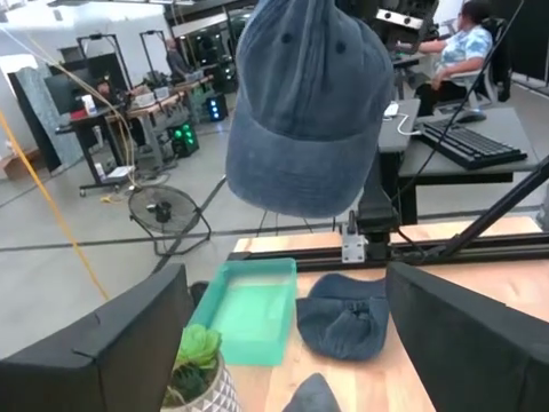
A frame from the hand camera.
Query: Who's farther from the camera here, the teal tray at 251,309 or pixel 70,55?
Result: pixel 70,55
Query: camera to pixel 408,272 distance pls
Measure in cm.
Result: roughly 9.6 cm
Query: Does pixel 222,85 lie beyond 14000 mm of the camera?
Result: no
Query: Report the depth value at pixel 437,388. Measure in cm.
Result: roughly 8.4 cm
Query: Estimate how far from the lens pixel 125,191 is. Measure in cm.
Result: roughly 445.5 cm
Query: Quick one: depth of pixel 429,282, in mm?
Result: roughly 91 mm
